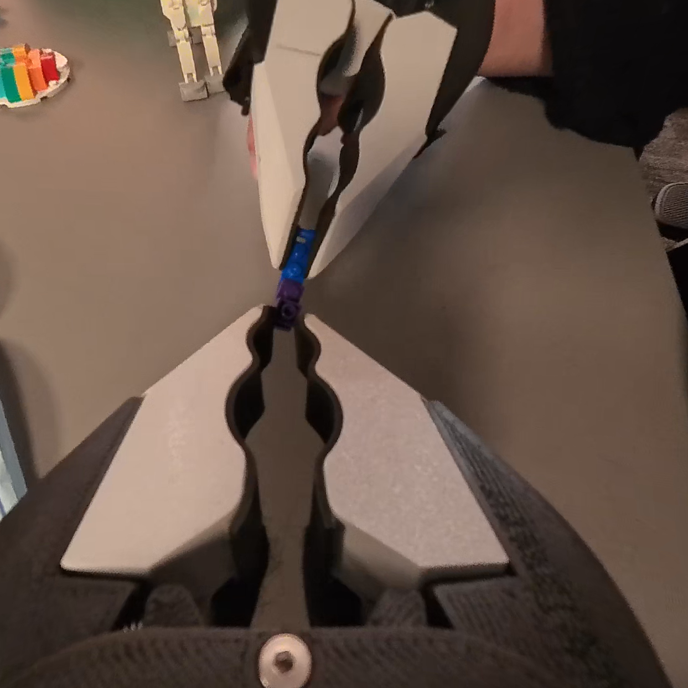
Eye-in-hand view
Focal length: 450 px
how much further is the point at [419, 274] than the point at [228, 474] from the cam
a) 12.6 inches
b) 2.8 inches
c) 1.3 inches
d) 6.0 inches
d
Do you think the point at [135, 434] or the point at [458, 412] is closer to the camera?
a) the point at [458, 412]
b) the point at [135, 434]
b
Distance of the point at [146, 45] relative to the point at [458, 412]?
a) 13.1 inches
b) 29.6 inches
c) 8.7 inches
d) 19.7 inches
a
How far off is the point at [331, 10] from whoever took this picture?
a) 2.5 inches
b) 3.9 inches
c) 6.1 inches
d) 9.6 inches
c
